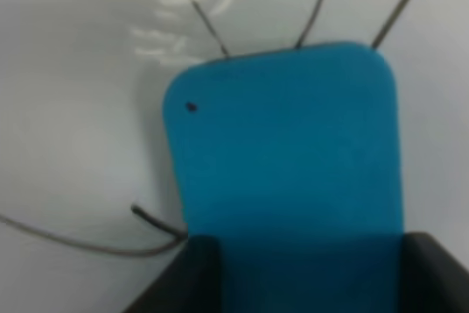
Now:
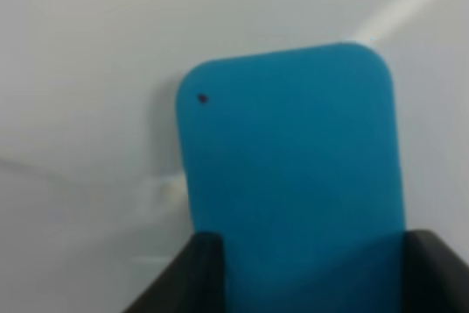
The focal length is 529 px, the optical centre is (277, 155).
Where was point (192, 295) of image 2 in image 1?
on the gripper
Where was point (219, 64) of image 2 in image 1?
moved
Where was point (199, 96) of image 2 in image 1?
moved
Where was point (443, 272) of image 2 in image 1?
on the gripper
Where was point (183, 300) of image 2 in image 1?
on the gripper
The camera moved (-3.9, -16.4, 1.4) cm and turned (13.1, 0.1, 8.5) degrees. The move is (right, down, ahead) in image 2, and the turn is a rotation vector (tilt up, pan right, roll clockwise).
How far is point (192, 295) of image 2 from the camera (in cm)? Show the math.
Match in image 1: it moves with the camera, so can't triangulate
Estimated depth ≈ 9.6 cm
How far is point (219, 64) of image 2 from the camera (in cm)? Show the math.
Match in image 1: it moved, so can't triangulate
Estimated depth ≈ 11.8 cm
